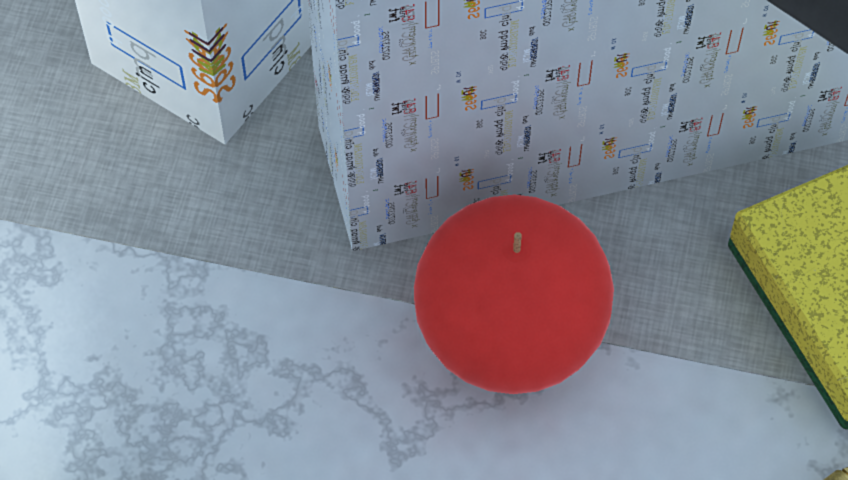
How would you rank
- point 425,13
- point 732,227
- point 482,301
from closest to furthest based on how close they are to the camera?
point 425,13 < point 482,301 < point 732,227

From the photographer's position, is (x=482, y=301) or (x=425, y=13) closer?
(x=425, y=13)

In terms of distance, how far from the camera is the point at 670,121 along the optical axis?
2.473 feet

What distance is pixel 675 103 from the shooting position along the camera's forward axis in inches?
29.27

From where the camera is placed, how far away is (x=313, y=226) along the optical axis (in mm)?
785

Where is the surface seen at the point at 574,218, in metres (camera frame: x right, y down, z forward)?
(0.054, -0.008, 0.723)

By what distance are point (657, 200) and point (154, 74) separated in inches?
7.99

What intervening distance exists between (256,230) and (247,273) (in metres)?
0.019

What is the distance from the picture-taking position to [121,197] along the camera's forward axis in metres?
0.791

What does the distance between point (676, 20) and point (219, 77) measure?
0.179m

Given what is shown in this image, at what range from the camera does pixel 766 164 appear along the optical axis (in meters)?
0.798

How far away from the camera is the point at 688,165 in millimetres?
787

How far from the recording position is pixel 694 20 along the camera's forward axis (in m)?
0.698

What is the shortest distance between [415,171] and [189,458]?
0.134m

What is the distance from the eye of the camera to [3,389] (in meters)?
0.752

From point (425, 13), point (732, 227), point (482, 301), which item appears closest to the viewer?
point (425, 13)

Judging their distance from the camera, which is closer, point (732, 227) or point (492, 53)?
point (492, 53)

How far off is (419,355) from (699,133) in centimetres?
13.6

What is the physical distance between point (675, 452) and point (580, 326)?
69mm

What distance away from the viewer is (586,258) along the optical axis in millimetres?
710

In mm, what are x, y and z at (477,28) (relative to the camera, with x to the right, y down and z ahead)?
(18, -70, 669)

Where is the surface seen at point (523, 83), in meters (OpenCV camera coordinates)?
(0.035, -0.055, 0.705)
